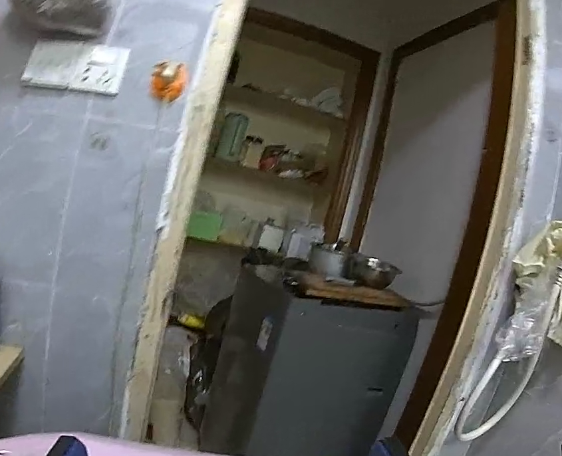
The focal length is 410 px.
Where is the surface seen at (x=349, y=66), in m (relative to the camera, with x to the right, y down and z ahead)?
(0.389, -0.908, 2.133)

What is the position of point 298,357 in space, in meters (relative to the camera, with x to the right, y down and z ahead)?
(0.055, 0.370, 1.142)

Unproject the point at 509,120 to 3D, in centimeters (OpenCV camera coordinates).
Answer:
(57.9, -30.8, 91.2)

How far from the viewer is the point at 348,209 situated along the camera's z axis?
2.049m

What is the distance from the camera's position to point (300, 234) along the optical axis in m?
2.005

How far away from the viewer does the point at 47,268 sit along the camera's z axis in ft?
2.015

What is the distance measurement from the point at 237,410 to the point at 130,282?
835mm

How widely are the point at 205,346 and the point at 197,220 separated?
573 millimetres

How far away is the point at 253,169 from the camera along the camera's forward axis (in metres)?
2.031

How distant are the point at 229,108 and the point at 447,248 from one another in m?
1.279

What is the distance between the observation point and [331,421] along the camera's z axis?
1214 mm

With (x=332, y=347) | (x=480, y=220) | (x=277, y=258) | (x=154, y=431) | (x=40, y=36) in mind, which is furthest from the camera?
(x=277, y=258)

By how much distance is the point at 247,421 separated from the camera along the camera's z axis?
1173 mm

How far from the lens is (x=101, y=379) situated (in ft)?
2.144

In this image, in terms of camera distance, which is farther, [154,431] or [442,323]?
[154,431]

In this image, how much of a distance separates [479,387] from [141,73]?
860mm

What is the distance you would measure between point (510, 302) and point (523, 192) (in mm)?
267

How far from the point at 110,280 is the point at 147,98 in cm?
31.8

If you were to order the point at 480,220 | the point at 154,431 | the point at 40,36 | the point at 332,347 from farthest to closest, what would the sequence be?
the point at 154,431 → the point at 332,347 → the point at 480,220 → the point at 40,36

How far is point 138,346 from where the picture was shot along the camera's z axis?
0.678m

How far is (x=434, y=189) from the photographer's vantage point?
4.762ft

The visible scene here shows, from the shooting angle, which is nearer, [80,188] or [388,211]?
[80,188]

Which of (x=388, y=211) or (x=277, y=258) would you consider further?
(x=277, y=258)
